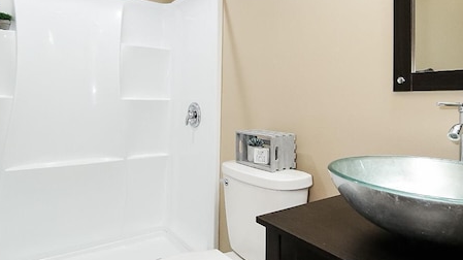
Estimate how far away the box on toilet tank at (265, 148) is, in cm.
146.7
